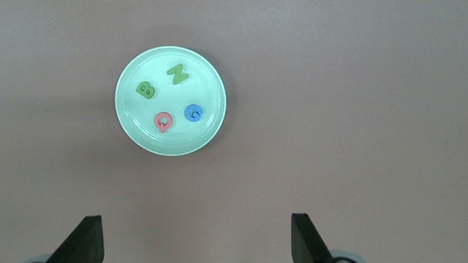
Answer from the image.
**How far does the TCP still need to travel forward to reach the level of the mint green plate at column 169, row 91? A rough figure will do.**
43 centimeters

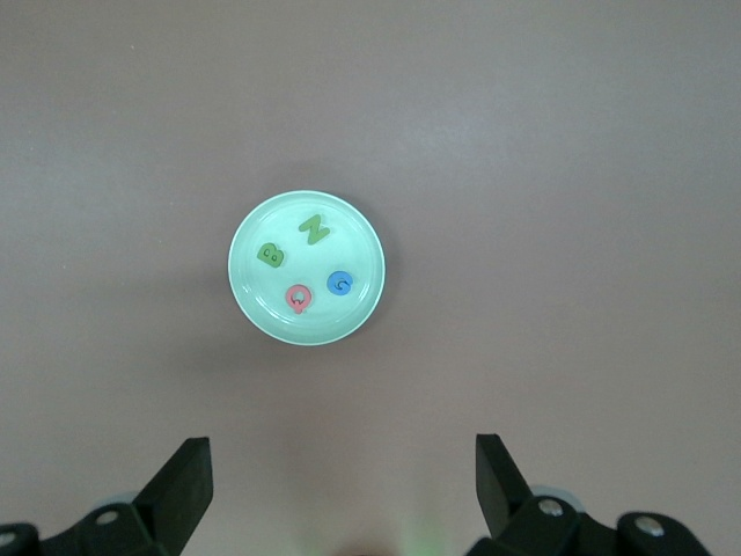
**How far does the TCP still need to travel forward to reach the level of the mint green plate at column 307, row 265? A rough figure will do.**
43 centimeters

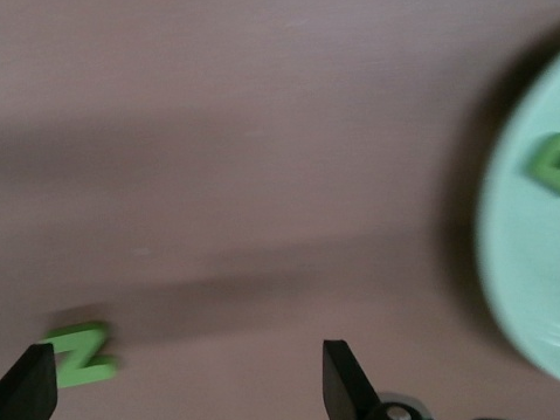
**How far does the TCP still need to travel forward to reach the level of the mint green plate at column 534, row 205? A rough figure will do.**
6 centimeters

